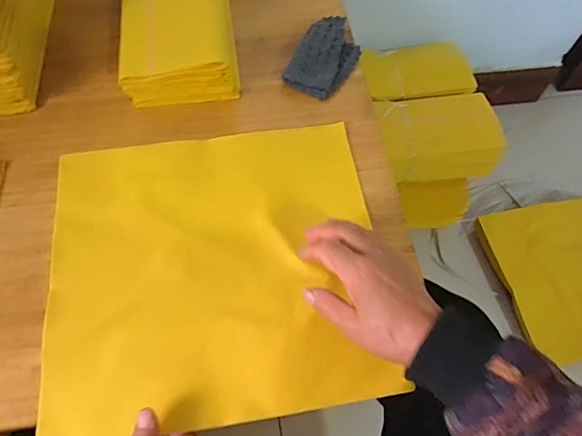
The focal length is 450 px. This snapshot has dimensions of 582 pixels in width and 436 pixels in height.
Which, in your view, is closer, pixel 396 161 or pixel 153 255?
pixel 153 255

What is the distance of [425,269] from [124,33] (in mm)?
726

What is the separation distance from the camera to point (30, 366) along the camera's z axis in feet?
1.291

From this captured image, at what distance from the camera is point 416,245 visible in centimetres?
97.7

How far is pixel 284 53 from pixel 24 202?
353 millimetres

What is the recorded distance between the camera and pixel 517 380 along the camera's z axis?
288mm

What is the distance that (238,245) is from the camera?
44.6cm

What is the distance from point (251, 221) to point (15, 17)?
35.4 centimetres

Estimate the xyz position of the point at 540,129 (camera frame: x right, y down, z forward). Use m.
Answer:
(0.787, -0.281, 1.435)

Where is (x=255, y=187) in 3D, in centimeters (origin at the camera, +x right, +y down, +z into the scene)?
(-3.8, -3.3, 47.8)

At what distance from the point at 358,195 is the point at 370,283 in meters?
0.163

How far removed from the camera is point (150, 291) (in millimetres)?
427

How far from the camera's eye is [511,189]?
1002 mm

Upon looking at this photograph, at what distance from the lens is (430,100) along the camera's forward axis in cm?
78.3

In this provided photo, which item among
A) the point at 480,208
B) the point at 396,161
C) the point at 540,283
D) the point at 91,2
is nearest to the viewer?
the point at 91,2

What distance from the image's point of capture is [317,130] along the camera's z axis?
520mm

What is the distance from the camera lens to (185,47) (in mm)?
493

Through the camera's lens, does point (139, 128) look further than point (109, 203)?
Yes

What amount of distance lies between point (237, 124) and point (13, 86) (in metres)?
0.250

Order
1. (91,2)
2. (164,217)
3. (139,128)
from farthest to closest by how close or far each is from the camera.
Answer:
1. (91,2)
2. (139,128)
3. (164,217)

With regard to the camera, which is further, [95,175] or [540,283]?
[540,283]

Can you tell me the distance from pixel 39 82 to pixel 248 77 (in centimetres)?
25.3

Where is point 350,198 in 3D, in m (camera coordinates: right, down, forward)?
(0.062, -0.021, 0.479)
